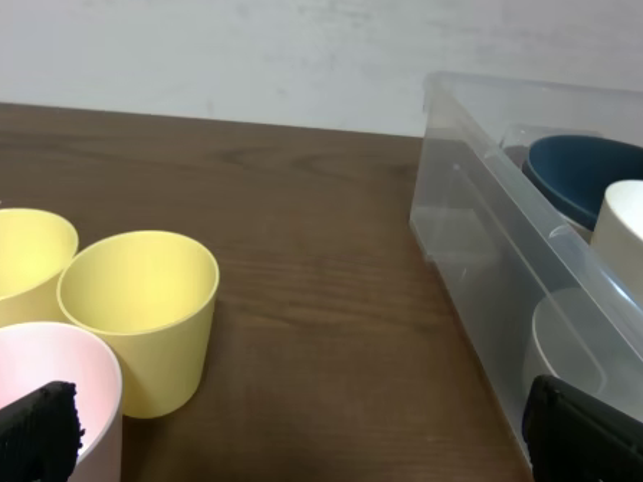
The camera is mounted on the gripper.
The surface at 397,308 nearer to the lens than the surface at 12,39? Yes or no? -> yes
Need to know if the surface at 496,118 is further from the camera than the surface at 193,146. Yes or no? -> no
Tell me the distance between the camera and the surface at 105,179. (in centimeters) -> approximately 44.8 cm
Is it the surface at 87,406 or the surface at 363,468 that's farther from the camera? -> the surface at 363,468
